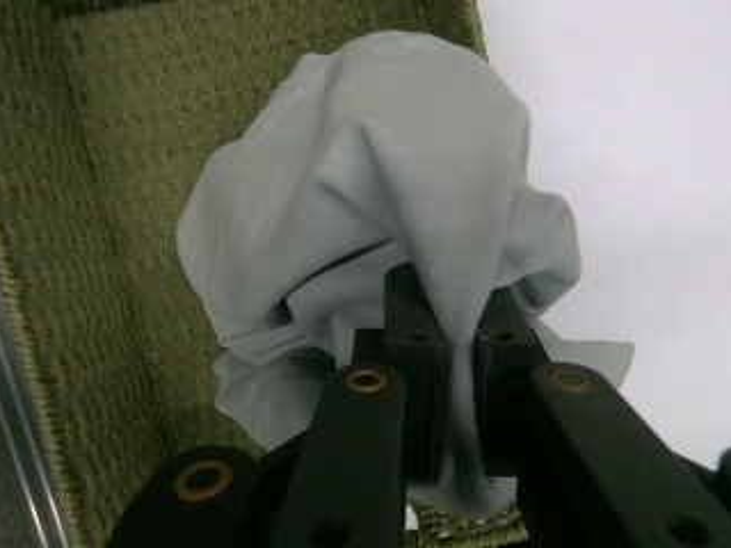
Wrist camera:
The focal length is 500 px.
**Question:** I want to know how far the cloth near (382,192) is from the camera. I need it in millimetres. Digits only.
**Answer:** 101

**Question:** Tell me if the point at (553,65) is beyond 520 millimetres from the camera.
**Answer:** no

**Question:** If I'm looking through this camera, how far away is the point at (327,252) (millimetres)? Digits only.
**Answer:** 118

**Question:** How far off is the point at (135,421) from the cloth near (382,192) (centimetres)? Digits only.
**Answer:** 29.5

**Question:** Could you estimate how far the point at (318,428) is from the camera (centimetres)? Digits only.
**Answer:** 6.3

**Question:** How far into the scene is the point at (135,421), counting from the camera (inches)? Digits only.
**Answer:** 12.9

